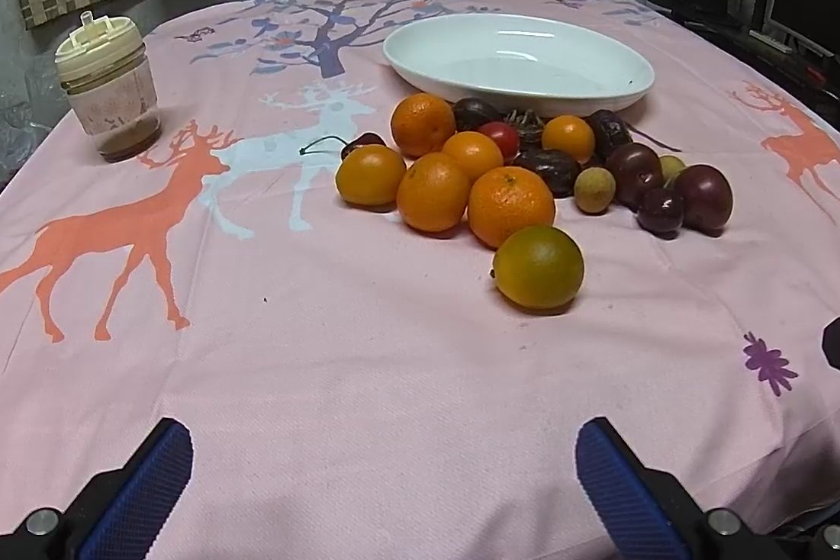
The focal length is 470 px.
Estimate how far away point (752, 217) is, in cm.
24.2
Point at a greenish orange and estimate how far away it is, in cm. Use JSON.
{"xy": [539, 268], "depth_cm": 19.1}
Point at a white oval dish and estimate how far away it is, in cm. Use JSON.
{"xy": [519, 62], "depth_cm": 42.4}
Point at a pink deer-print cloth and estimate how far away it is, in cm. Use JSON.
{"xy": [313, 341], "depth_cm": 20.5}
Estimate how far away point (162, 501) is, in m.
0.090
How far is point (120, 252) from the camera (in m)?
0.265
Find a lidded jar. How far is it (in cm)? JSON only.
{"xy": [109, 93], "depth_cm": 31.6}
